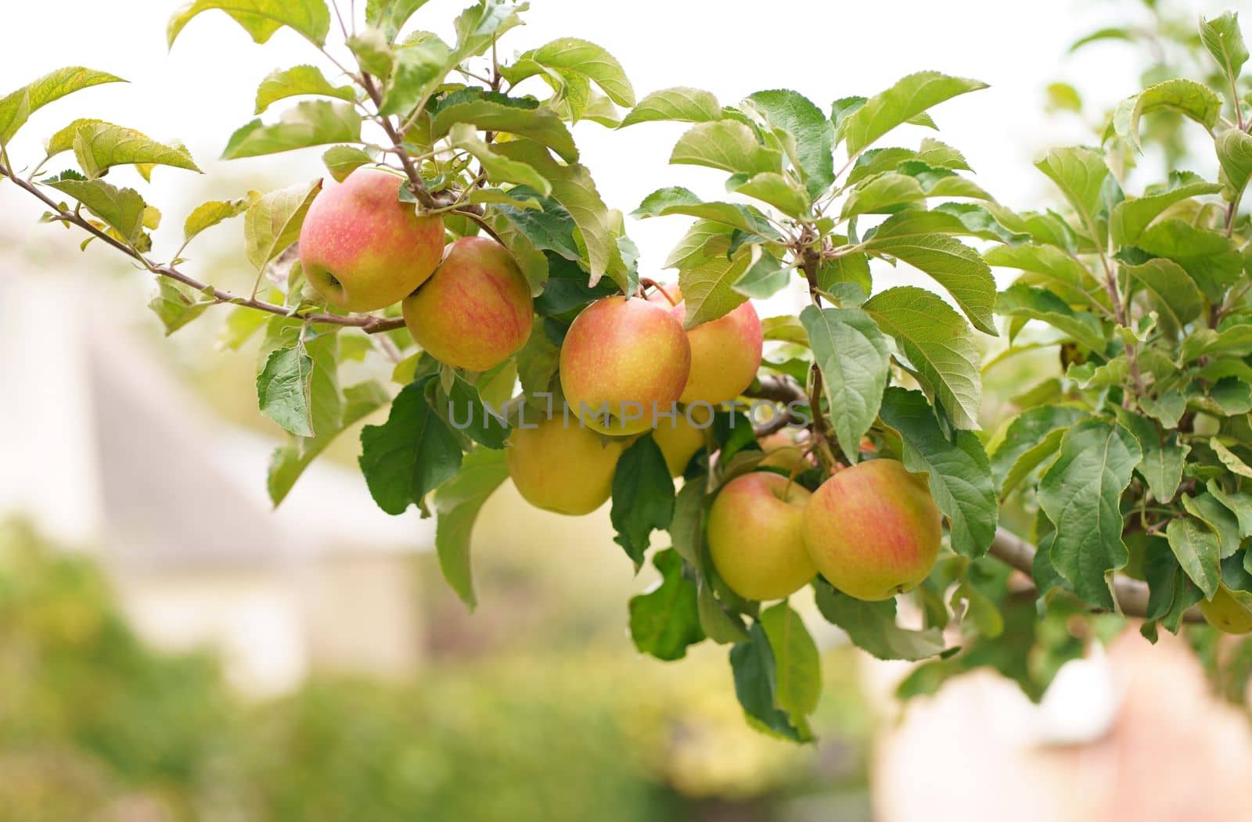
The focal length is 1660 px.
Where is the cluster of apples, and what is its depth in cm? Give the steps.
Pixel: (617, 378)
Endpoints: (311, 208), (922, 578)
Apparent span = sqrt((922 - 311)^2 + (578 - 208)^2) = 714 px
Physical span ≈ 36.2 cm
Distance = focal length * physical span / apparent span = 1660 * 36.2 / 714 = 84.2 cm
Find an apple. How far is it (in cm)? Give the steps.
Pixel: (367, 242)
Endpoints: (302, 225), (438, 262)
Apparent span = sqrt((438 - 302)^2 + (262 - 225)^2) = 141 px
Physical span ≈ 6.7 cm
Distance = focal length * physical span / apparent span = 1660 * 6.7 / 141 = 78.9 cm
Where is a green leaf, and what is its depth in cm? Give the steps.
Pixel: (1089, 504)
Endpoints: (1084, 600), (1095, 419)
Apparent span = sqrt((1095 - 1084)^2 + (600 - 419)^2) = 181 px
Physical span ≈ 9.1 cm
Distance = focal length * physical span / apparent span = 1660 * 9.1 / 181 = 83.5 cm
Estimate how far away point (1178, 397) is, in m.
0.88
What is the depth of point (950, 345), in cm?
81.6
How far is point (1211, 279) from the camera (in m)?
0.89
